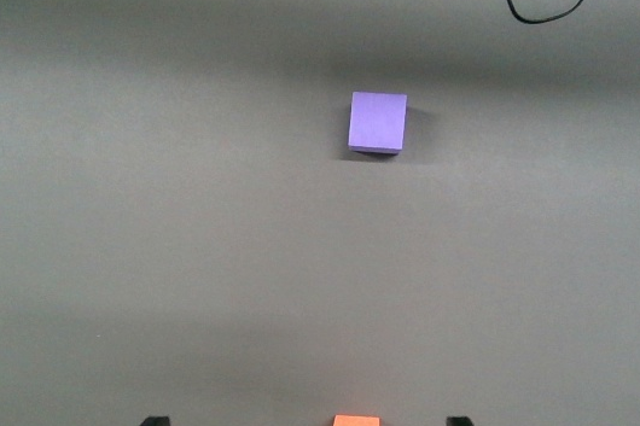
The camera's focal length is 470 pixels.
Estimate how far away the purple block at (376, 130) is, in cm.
51.8
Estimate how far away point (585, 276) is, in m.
0.585
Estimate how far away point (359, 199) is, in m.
0.597
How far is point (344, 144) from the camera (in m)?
0.588
